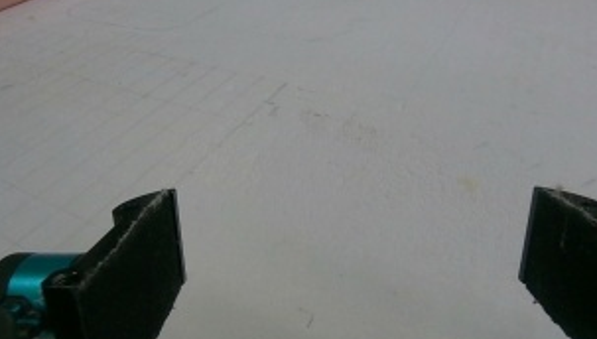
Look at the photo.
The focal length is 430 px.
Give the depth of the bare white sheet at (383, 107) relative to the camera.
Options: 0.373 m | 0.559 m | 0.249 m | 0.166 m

0.249 m

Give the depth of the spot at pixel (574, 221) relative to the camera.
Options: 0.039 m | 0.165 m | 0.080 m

0.080 m

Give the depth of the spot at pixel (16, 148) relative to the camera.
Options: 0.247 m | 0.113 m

0.247 m

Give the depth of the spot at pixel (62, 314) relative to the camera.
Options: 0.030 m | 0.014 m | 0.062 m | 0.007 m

0.062 m

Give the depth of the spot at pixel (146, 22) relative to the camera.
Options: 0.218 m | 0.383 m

0.383 m

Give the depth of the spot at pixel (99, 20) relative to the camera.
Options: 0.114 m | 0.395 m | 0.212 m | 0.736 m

0.395 m

